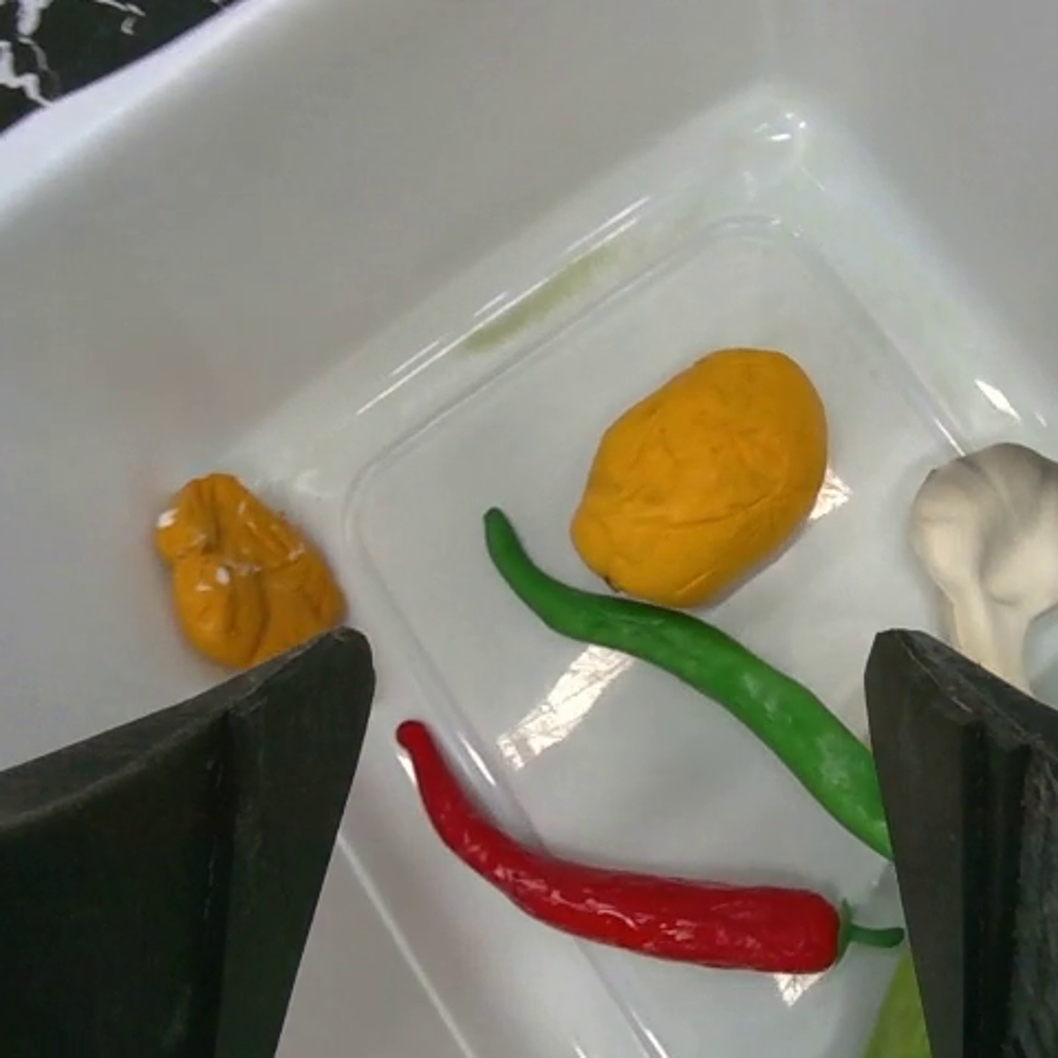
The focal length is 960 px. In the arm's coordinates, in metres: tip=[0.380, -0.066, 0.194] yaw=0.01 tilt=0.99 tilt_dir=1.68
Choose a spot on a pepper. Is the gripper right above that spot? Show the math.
Pepper: pixel (735, 926)
Spot straight below the gripper: (703, 646)
Error right in the picture: about 0.009 m
Error up in the picture: about -0.085 m
Picture right, in the arm's axes = (cos(yaw), sin(yaw)) = (cos(0.01), sin(0.01)) = (1.000, 0.010)
Picture up, in the arm's axes = (-sin(yaw), cos(yaw)) = (-0.010, 1.000)
Move = error right * picture right + error up * picture up = 0.009 * (1.000, 0.010) + (-0.085) * (-0.010, 1.000) = (0.010, -0.085) m
New position = tip + move = (0.380, -0.066) + (0.010, -0.085) = (0.390, -0.151) m
Length of the move = sqrt(0.010^2 + (-0.085)^2) = 0.086 m
Lined up (within 0.02 m)? 0.086 >= 0.02, so no
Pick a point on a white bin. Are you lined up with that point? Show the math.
White bin: pixel (327, 265)
Spot straight below the gripper: (703, 646)
Error right in the picture: about -0.109 m
Error up in the picture: about 0.115 m
Picture right, in the arm's axes = (cos(yaw), sin(yaw)) = (cos(0.01), sin(0.01)) = (1.000, 0.010)
Picture up, in the arm's axes = (-sin(yaw), cos(yaw)) = (-0.010, 1.000)
Move = error right * picture right + error up * picture up = -0.109 * (1.000, 0.010) + 0.115 * (-0.010, 1.000) = (-0.110, 0.114) m
New position = tip + move = (0.380, -0.066) + (-0.110, 0.114) = (0.270, 0.048) m
Length of the move = sqrt((-0.110)^2 + 0.114^2) = 0.158 m
Lined up (within 0.02 m)? 0.158 >= 0.02, so no
